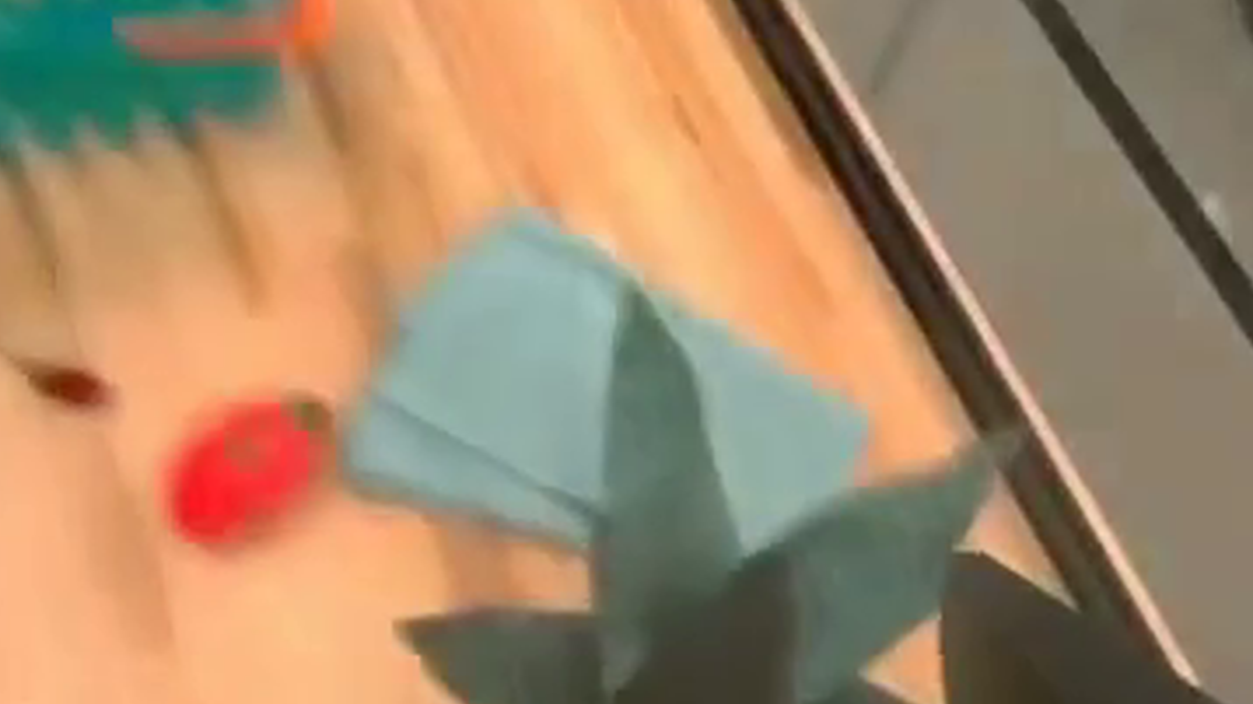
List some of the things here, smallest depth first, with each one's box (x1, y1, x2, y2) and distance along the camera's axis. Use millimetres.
small red object: [172, 396, 332, 546], 462 mm
small red object: [21, 364, 112, 410], 495 mm
light blue cloth: [346, 210, 868, 550], 527 mm

